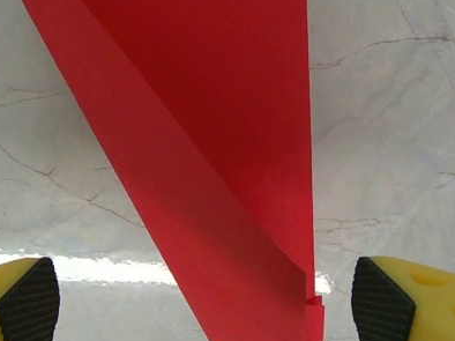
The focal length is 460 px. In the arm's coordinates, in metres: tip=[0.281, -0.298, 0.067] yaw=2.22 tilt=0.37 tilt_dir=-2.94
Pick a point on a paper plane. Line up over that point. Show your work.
Paper plane: pixel (207, 141)
Where the gripper would land: (176, 203)
Offset right in the image: about 0.008 m
Offset up in the image: about 0.020 m
Image right, in the arm's axes = (cos(yaw), sin(yaw)) = (cos(2.22), sin(2.22)) = (-0.605, 0.797)
Image up, in the arm's axes = (-sin(yaw), cos(yaw)) = (-0.797, -0.605)
Move = offset right * image right + offset up * image up = 0.008 * (-0.605, 0.797) + 0.020 * (-0.797, -0.605) = (-0.021, -0.006) m
Target = tip + move = (0.281, -0.298) + (-0.021, -0.006) = (0.260, -0.304) m
Distance to move = sqrt((-0.021)^2 + (-0.006)^2) = 0.022 m
Lined up already (within 0.02 m)? 0.022 >= 0.02, so no
